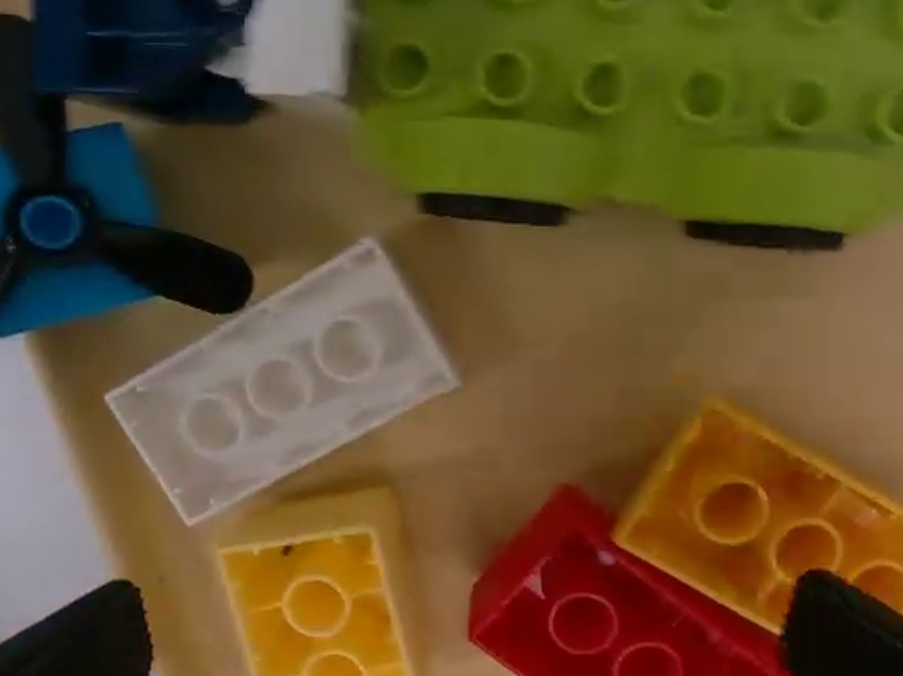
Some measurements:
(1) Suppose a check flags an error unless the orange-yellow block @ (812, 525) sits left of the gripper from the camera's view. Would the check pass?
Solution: no
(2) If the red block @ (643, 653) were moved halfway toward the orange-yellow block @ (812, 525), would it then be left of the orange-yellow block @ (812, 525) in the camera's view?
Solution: yes
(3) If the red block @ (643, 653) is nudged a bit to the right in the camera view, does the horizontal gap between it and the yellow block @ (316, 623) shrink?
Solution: no
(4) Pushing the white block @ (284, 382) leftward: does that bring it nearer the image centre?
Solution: no
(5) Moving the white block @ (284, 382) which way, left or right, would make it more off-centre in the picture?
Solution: left
